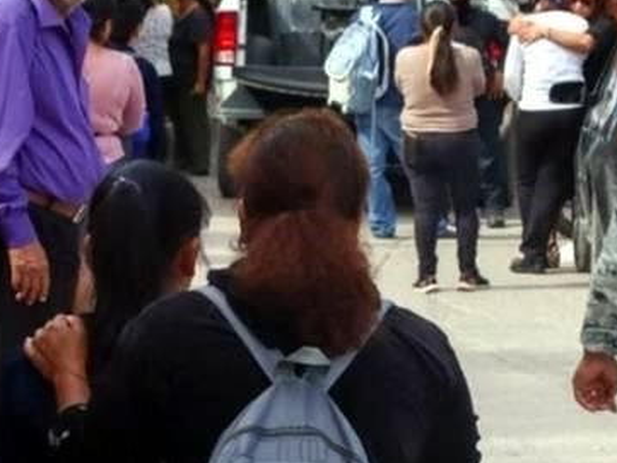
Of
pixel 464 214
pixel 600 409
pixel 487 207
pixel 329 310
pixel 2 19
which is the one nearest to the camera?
pixel 329 310

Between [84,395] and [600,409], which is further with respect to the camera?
[600,409]

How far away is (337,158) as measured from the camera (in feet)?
13.0

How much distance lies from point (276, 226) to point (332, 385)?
9.7 inches

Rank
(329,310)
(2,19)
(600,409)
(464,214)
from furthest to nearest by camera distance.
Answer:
1. (464,214)
2. (2,19)
3. (600,409)
4. (329,310)

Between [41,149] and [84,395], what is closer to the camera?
[84,395]

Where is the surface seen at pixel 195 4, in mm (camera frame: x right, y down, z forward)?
(-916, -1846, 22024)

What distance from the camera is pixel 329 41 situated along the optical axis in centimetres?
2030

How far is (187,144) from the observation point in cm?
2169

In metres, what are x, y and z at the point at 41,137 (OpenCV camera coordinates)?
(-0.72, -0.25, 7.35)

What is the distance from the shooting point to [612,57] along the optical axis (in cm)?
1493

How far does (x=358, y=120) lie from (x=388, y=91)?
27 centimetres

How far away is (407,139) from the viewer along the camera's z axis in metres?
15.2

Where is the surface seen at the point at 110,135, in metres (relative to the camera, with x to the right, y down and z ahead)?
(-0.74, -0.36, 10.15)

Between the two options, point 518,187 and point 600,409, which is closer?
point 600,409

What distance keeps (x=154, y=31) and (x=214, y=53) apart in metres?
0.52

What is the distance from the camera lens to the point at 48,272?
23.9ft

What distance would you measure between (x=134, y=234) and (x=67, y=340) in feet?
0.64

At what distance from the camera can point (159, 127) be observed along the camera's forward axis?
15767 mm

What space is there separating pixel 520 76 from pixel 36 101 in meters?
8.85

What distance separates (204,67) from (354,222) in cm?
1736

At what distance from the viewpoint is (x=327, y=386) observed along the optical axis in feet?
12.8

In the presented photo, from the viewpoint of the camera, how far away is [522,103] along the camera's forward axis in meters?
15.8
